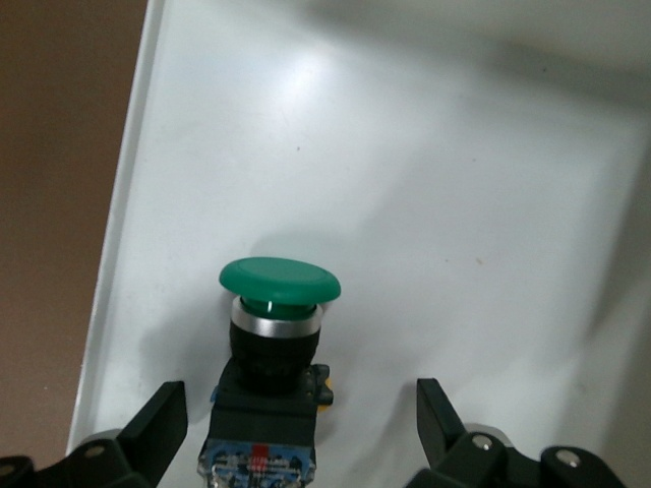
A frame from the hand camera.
<question>Distance between end-effector fingertips and the round green-capped push button? Use mm. Format: JSON</question>
<answer>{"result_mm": 71}</answer>
